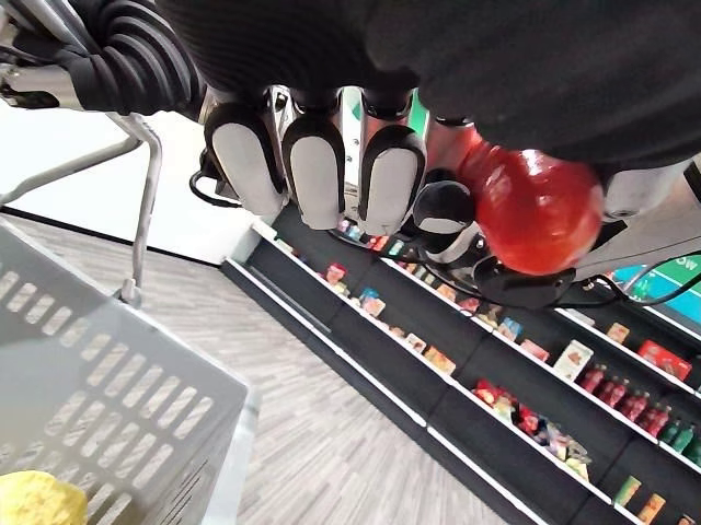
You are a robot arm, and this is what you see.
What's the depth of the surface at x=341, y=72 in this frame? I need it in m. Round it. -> Approximately 0.07 m.
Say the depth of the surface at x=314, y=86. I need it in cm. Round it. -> Approximately 8 cm.
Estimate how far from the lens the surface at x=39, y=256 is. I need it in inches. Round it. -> Approximately 9 in.
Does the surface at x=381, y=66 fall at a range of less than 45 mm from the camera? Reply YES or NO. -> NO.
